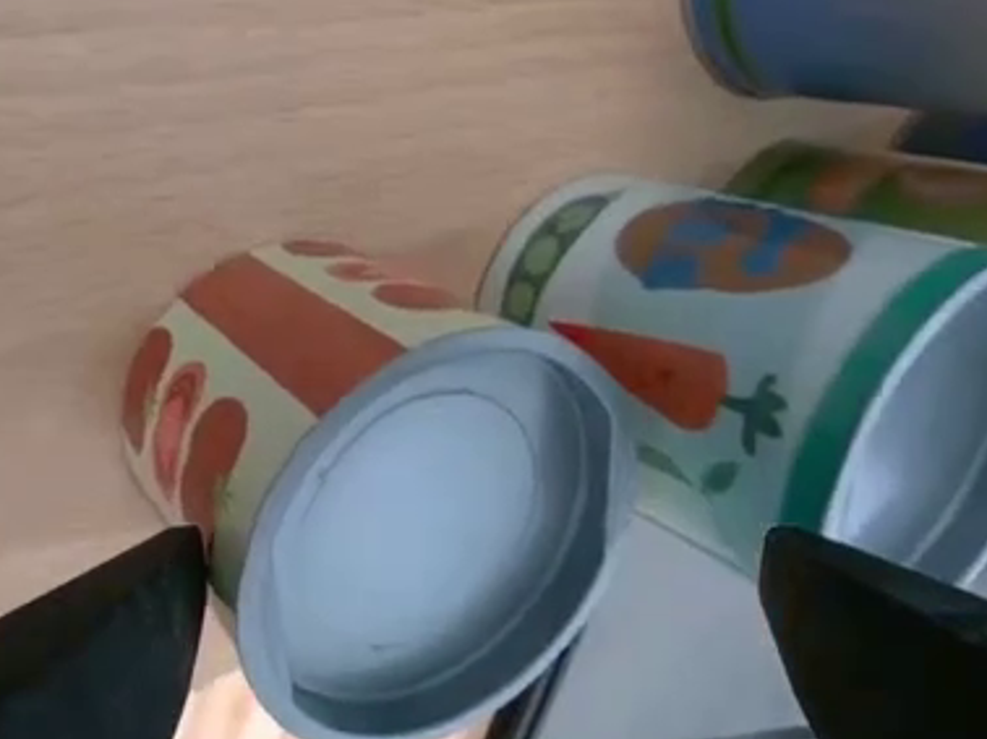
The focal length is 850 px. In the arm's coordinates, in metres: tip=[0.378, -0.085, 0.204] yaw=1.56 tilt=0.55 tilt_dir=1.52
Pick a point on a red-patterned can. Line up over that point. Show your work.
Red-patterned can: pixel (374, 497)
Where the gripper would land: (430, 506)
Offset right in the picture ≈ -0.009 m
Offset up in the picture ≈ 0.005 m
Picture right, in the arm's axes = (cos(yaw), sin(yaw)) = (cos(1.56), sin(1.56)) = (0.011, 1.000)
Picture up, in the arm's axes = (-sin(yaw), cos(yaw)) = (-1.000, 0.011)
Move = offset right × picture right + offset up × picture up = -0.009 × (0.011, 1.000) + 0.005 × (-1.000, 0.011) = (-0.005, -0.009) m
Goal = tip + move = (0.378, -0.085) + (-0.005, -0.009) = (0.373, -0.094) m
Length of the move = √((-0.005)² + (-0.009)²) = 0.010 m
Lined up to begin with (within 0.02 m)? 0.010 < 0.02, so yes
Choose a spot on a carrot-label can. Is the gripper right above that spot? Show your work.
Carrot-label can: pixel (737, 408)
Where the gripper would land: (430, 506)
Offset right in the picture ≈ 0.044 m
Offset up in the picture ≈ 0.012 m
Picture right, in the arm's axes = (cos(yaw), sin(yaw)) = (cos(1.56), sin(1.56)) = (0.011, 1.000)
Picture up, in the arm's axes = (-sin(yaw), cos(yaw)) = (-1.000, 0.011)
Move = offset right × picture right + offset up × picture up = 0.044 × (0.011, 1.000) + 0.012 × (-1.000, 0.011) = (-0.012, 0.044) m
Goal = tip + move = (0.378, -0.085) + (-0.012, 0.044) = (0.366, -0.041) m
Length of the move = √((-0.012)² + 0.044²) = 0.046 m
Lined up (within 0.02 m)? 0.046 ≥ 0.02, so no
